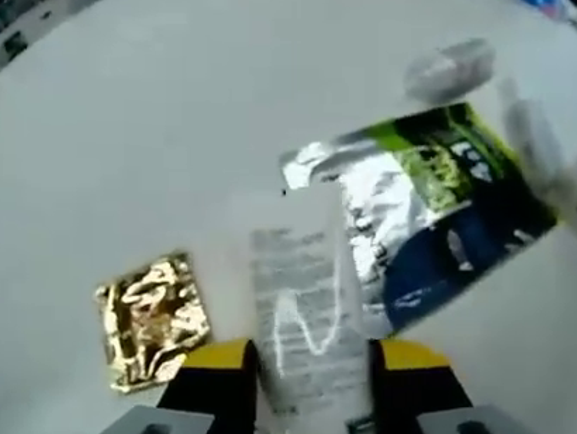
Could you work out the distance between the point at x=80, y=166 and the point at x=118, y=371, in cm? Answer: Somewhere around 16.2 cm.
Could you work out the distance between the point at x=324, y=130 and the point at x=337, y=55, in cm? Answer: Somewhere around 10.3 cm.
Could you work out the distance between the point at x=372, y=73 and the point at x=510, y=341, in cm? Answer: Somewhere around 22.0 cm.
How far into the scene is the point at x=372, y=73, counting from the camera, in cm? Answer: 22.3 cm.
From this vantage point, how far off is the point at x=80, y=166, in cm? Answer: Maybe 19.7 cm.
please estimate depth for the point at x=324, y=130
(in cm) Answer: Around 19.0 cm.
